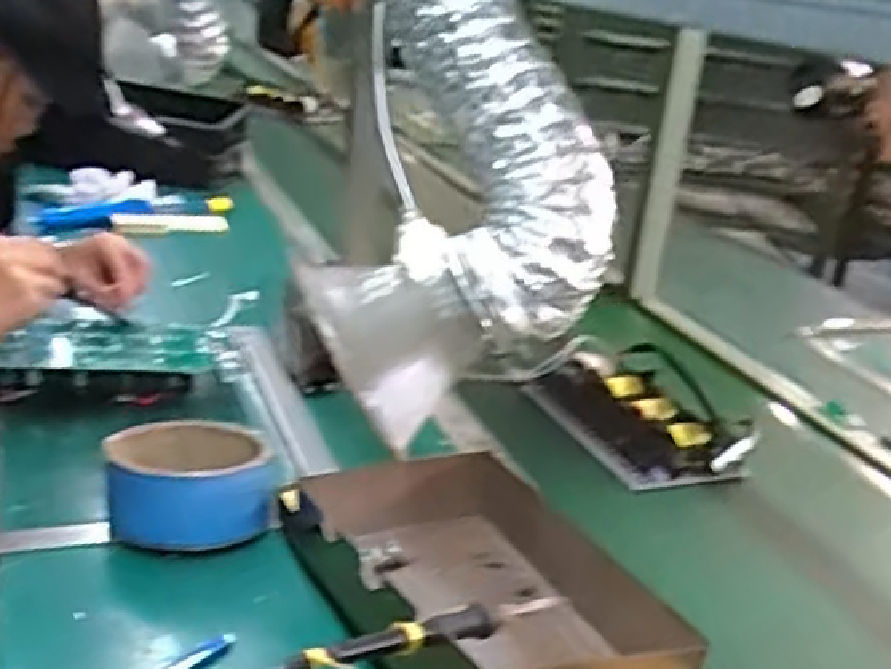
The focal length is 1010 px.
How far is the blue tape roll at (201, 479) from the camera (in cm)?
78.6
